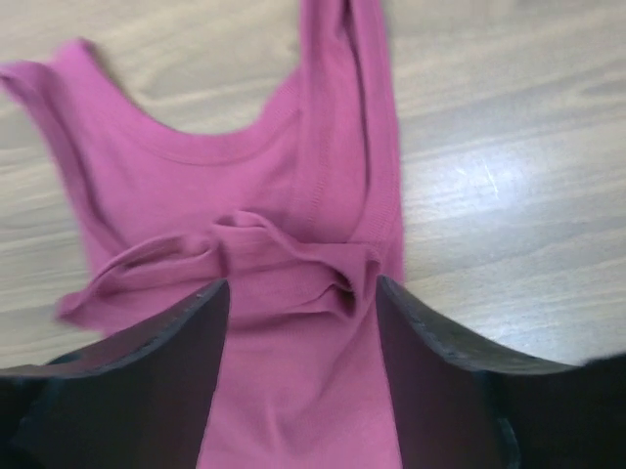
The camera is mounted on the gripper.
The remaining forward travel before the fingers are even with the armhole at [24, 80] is 17.9 centimetres.
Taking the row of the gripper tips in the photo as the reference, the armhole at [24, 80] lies above it.
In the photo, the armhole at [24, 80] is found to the left of the gripper.
